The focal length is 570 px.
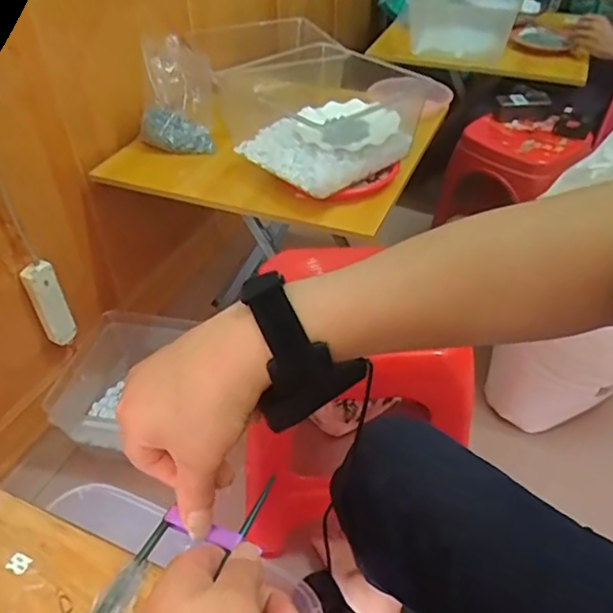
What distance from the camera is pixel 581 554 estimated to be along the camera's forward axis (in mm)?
534

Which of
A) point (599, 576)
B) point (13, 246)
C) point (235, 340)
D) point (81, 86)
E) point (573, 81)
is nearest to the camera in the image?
point (235, 340)

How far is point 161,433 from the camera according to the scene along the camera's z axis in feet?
1.044

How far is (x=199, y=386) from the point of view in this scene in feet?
1.018

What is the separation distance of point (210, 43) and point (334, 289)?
1.607m

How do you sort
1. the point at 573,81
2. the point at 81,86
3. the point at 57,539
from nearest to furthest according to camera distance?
the point at 57,539, the point at 81,86, the point at 573,81

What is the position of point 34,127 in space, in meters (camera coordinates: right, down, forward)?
(-0.499, -0.328, 1.062)

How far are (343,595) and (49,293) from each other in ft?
2.580

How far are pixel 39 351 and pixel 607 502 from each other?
4.231 ft

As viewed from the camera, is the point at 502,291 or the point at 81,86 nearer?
the point at 502,291

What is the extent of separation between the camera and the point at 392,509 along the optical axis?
0.591 meters

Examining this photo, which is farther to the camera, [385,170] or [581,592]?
[385,170]

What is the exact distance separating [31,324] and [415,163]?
3.466 feet

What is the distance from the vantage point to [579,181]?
105.5cm

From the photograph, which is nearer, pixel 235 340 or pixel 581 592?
pixel 235 340

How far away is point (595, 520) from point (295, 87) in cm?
122.1

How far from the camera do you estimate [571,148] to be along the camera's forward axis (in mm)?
1387

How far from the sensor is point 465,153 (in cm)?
142.4

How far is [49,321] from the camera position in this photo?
116.3 centimetres

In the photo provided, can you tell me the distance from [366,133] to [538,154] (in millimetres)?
510

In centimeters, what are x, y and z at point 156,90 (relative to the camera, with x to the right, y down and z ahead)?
(-31.2, -44.8, 120.2)

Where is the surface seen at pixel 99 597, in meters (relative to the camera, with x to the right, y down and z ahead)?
(-0.117, 0.164, 0.321)

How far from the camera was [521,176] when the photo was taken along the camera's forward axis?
1.362 metres
